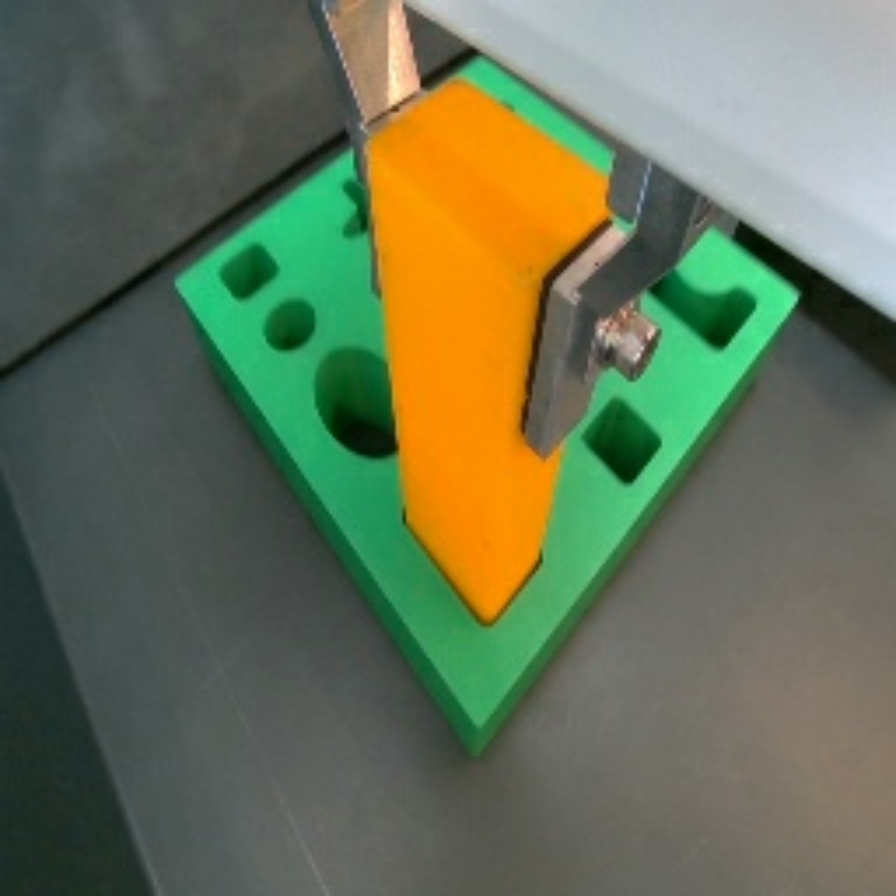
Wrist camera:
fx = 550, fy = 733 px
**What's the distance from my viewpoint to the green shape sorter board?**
roughly 28.8 cm

